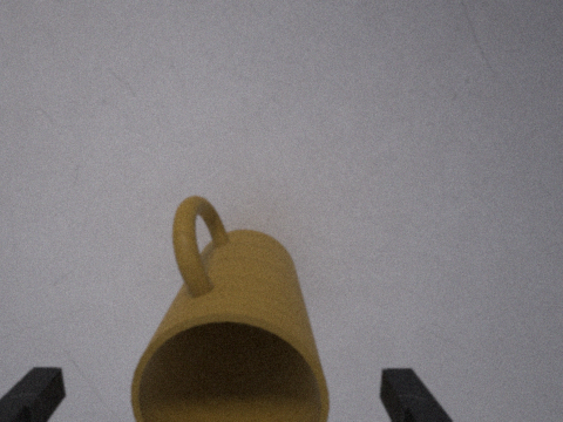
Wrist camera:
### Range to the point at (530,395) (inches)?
~10.2 inches

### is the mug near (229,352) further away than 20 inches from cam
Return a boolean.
false

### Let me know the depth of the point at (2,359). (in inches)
~9.1 inches

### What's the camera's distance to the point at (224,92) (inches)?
~7.9 inches

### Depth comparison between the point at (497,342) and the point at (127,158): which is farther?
the point at (497,342)

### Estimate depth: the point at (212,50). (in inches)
~7.7 inches

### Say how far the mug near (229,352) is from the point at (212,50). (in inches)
~7.5 inches

